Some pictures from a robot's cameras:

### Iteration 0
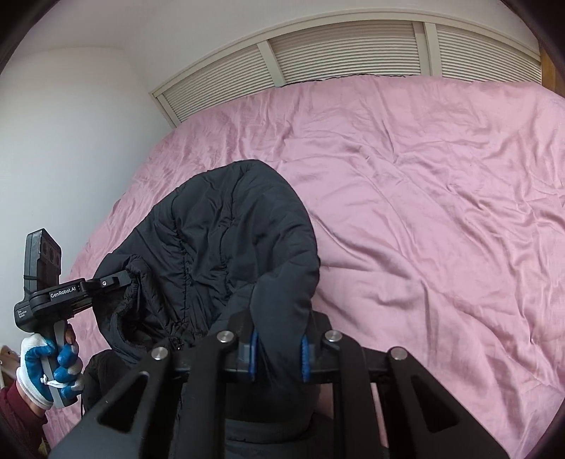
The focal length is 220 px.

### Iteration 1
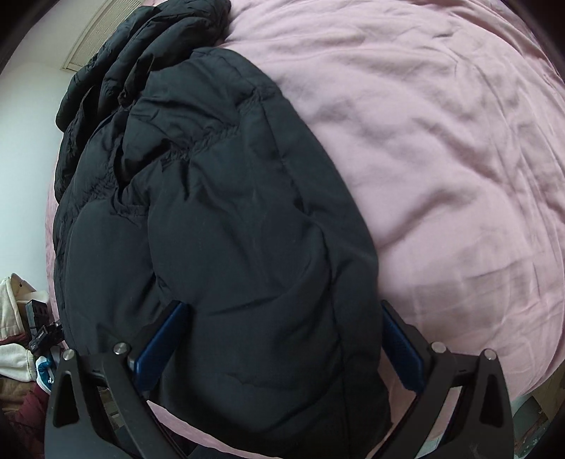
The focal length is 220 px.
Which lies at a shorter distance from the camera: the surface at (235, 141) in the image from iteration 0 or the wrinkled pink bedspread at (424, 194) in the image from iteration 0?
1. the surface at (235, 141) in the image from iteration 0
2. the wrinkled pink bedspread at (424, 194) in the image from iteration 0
2
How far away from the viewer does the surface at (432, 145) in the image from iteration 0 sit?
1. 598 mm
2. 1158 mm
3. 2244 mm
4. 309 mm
4
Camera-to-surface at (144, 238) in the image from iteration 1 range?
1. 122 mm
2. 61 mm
1
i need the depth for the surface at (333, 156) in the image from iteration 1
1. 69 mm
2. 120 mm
2
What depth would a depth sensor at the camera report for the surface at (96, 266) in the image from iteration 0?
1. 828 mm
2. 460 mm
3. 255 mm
2
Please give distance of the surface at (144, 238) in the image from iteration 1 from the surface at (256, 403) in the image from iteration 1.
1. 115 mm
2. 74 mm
1
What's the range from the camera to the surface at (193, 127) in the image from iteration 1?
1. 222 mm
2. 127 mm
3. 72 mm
2
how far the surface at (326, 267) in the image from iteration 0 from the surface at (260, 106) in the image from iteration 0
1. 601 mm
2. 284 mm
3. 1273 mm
1
